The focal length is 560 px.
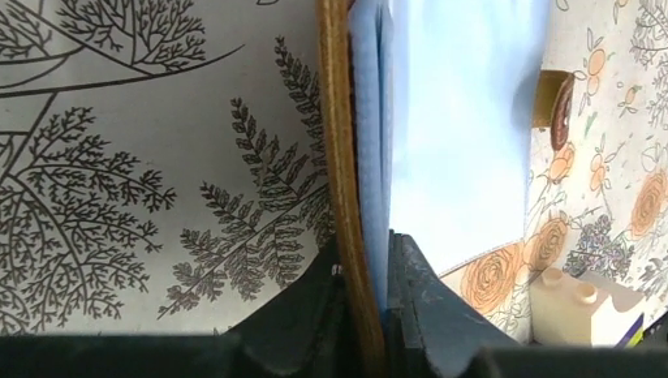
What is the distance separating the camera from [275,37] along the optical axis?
132 mm

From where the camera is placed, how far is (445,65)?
147mm

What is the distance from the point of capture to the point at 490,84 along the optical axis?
163mm

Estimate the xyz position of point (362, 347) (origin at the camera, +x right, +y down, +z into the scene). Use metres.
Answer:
(0.005, 0.027, 0.095)

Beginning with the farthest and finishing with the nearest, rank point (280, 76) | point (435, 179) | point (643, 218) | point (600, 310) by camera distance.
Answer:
1. point (643, 218)
2. point (600, 310)
3. point (435, 179)
4. point (280, 76)

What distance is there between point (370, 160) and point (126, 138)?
0.176 ft

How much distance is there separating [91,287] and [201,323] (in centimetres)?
3.1

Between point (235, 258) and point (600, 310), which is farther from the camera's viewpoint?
point (600, 310)

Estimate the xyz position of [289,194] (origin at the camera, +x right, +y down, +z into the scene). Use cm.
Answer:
(-1.1, 0.1, 14.9)

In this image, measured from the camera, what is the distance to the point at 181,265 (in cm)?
13.7

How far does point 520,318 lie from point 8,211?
0.213 meters

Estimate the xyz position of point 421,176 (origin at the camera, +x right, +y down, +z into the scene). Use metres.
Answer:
(0.025, -0.004, 0.158)

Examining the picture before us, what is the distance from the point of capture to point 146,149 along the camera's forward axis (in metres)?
0.122

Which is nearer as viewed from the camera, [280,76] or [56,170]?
[56,170]

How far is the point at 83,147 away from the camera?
115mm

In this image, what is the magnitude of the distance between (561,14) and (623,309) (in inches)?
5.39

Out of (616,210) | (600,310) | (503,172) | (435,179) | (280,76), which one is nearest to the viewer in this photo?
(280,76)

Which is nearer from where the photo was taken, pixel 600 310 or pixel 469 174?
pixel 469 174

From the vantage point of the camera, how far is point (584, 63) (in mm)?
219

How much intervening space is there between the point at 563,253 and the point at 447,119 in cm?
14.0

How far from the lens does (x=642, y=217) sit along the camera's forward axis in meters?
0.310

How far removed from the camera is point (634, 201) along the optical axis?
29.6 centimetres

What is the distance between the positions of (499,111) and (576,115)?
0.077 m
